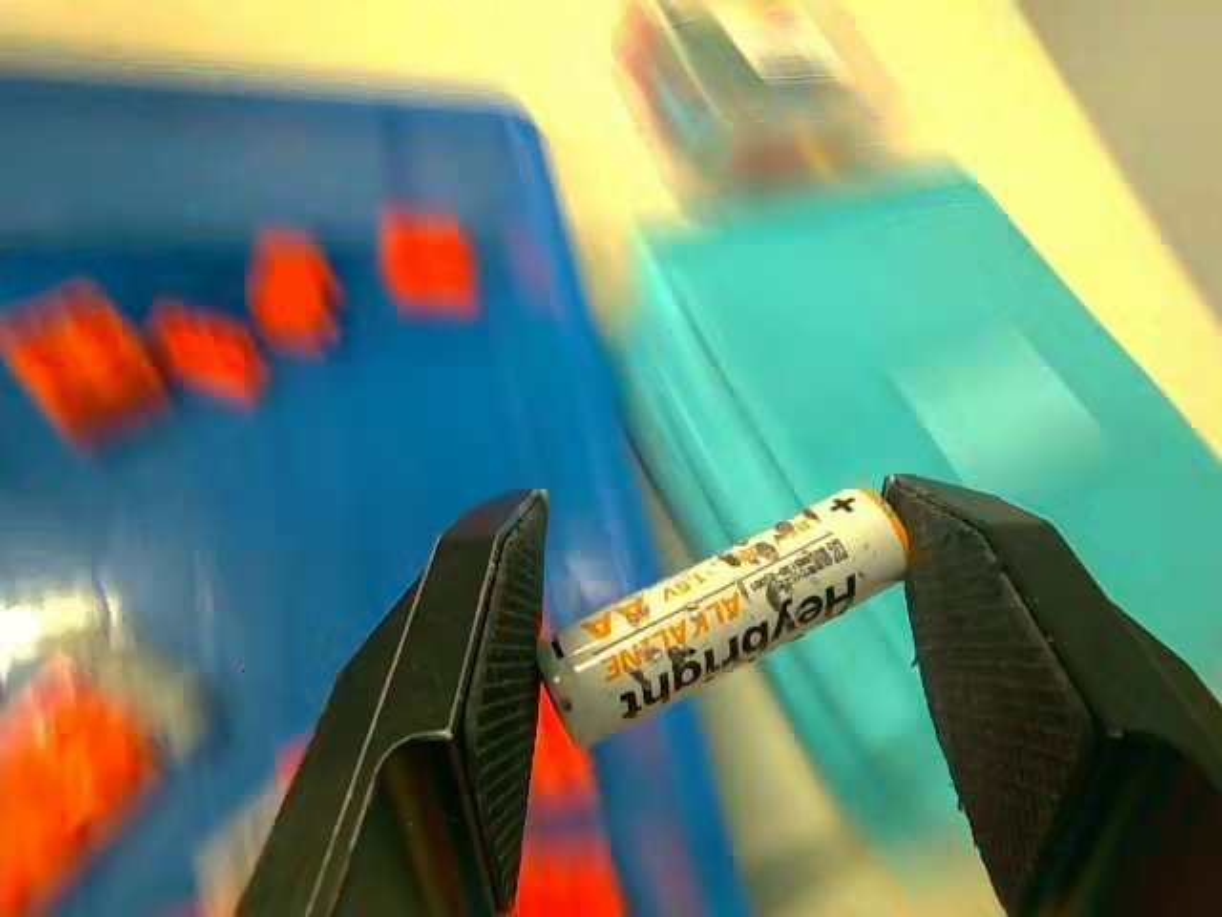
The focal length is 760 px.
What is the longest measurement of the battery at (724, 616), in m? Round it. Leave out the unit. 0.05
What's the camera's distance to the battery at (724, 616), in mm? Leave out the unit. 89
